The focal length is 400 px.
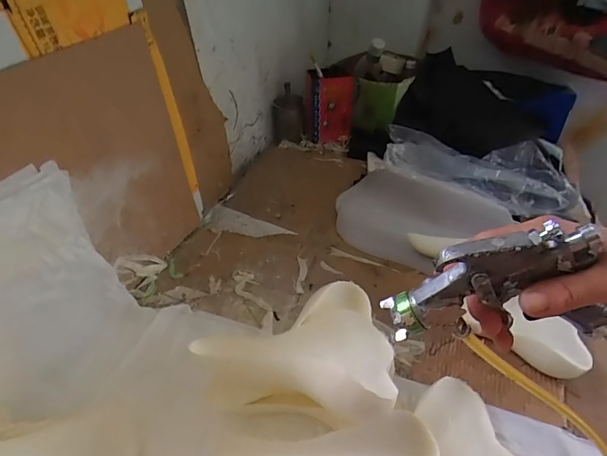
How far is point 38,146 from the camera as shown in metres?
0.539

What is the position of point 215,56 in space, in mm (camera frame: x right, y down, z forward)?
(-188, -366, 846)

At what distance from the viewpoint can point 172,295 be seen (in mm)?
745

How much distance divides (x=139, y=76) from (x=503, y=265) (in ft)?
2.019

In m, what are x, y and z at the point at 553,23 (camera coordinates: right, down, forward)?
(0.709, -0.581, 1.149)

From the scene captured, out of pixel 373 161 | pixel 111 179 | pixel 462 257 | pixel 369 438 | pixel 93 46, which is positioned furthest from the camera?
pixel 373 161

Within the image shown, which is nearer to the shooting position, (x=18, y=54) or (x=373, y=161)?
(x=18, y=54)

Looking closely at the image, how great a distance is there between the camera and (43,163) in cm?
55.0

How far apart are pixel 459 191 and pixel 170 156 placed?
0.602 meters

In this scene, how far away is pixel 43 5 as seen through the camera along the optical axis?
0.489 m

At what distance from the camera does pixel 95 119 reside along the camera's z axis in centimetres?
60.1

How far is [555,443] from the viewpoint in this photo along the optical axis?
1.821 feet

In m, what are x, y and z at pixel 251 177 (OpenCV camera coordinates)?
(-0.135, -0.130, 1.035)

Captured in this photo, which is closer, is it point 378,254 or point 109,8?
point 109,8

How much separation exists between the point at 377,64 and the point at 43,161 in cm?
87.0

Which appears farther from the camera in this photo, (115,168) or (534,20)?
(534,20)

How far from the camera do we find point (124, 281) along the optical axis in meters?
0.712

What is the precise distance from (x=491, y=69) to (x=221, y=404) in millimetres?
1168

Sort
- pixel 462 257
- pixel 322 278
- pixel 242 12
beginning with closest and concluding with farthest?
pixel 462 257
pixel 322 278
pixel 242 12

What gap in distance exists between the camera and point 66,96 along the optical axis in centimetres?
55.0

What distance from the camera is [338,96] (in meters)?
1.075

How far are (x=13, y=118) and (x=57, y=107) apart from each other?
0.058m

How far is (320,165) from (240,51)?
0.338 meters
